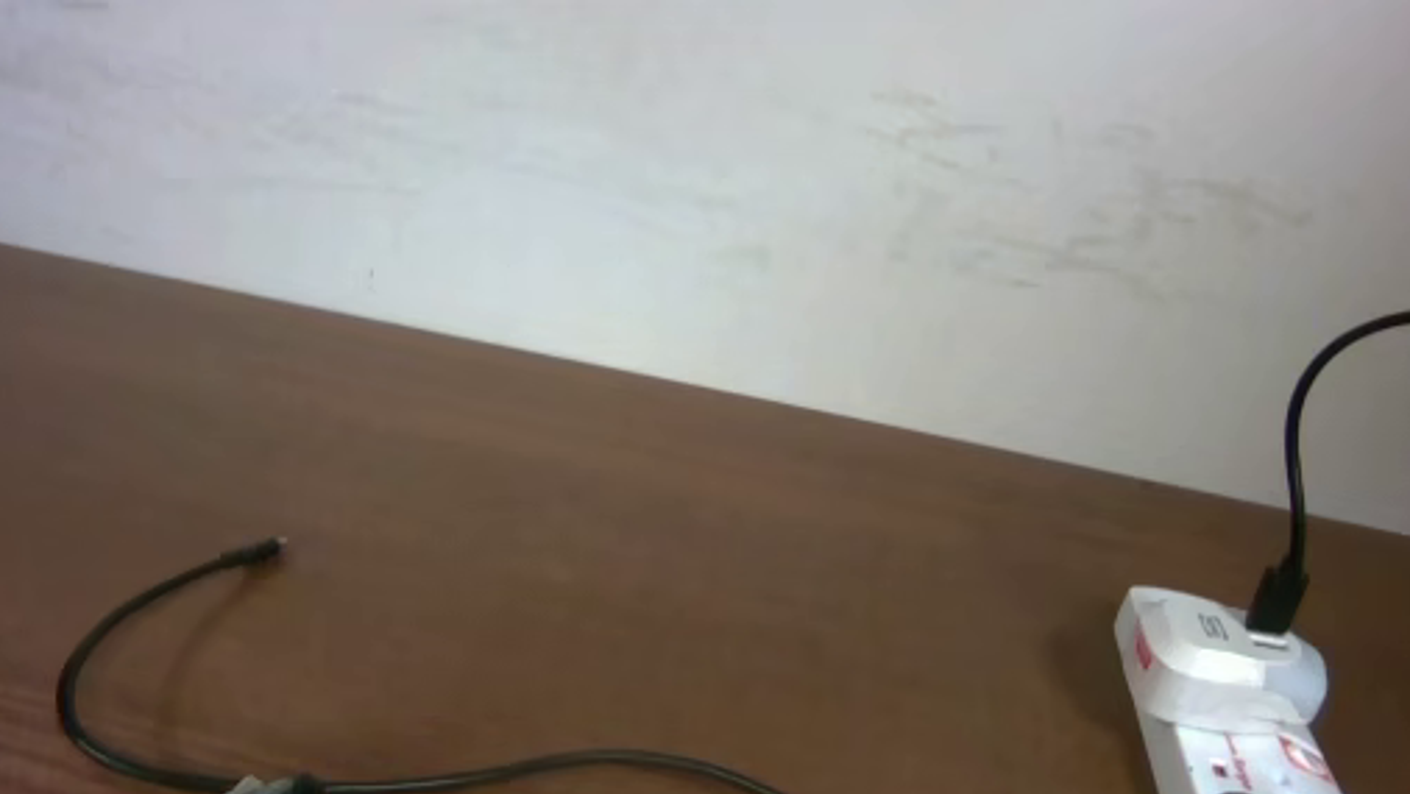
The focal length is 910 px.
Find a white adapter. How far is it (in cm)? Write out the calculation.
Position in the image: (1227, 683)
Edge pixels: (1149, 749), (1319, 707)
Apparent size = √((1319 - 1149)² + (749 - 707)²) = 175 px
True size ≈ 6.5 cm
Depth = focal length × true size / apparent size = 910 × 6.5 / 175 = 33.8 cm
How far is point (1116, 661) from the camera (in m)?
0.429
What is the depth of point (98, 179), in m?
0.630
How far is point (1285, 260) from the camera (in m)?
0.545
